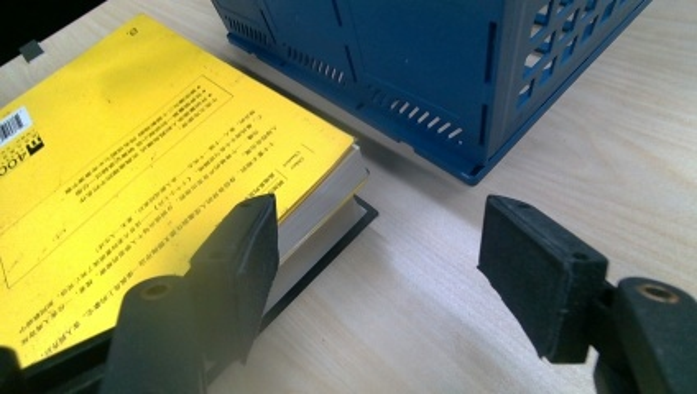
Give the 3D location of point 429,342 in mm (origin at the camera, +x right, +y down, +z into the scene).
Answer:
(33, 58, 142)

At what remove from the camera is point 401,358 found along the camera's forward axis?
14.2 cm

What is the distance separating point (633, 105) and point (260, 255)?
20.0cm

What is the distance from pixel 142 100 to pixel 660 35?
0.286 m

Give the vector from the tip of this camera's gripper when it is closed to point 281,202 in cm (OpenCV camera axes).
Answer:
(-3.3, -0.4, 1.6)

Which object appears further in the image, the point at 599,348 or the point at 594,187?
the point at 594,187

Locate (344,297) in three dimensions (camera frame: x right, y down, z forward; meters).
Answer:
(-0.002, 0.046, 0.161)

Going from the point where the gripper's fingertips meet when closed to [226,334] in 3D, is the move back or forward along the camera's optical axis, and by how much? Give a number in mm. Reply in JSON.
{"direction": "back", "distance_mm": 41}

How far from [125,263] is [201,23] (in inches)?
11.47

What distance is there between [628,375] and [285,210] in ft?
0.319

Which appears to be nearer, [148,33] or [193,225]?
[193,225]

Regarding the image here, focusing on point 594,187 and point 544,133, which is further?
point 544,133

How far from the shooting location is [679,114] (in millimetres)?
170

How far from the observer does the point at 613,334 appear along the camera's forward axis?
64 mm

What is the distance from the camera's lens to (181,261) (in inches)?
4.22

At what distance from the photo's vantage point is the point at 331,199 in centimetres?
14.1

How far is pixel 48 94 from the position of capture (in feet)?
0.702

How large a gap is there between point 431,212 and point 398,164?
35 millimetres

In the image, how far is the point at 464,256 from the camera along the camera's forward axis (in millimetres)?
158

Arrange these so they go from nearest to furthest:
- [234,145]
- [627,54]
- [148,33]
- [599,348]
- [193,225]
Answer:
[599,348]
[193,225]
[234,145]
[627,54]
[148,33]

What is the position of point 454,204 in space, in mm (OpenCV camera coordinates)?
(52, 4, 173)

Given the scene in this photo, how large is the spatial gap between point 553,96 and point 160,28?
0.234 metres

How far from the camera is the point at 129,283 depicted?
124 millimetres

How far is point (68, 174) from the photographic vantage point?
0.556 feet

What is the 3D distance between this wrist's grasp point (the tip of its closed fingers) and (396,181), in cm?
8.0

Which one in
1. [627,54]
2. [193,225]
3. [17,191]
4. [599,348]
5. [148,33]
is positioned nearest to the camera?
[599,348]

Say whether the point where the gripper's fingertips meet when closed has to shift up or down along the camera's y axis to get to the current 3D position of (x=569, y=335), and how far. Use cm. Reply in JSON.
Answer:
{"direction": "down", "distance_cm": 2.2}
